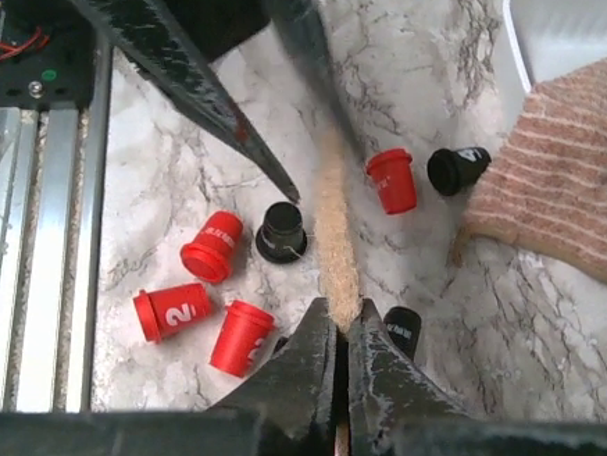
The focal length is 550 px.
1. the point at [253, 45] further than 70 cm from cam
No.
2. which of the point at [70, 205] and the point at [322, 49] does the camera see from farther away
The point at [70, 205].
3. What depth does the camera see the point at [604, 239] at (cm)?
About 37.5 cm.
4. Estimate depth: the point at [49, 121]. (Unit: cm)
About 43.2 cm.
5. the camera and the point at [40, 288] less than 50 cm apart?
Yes.
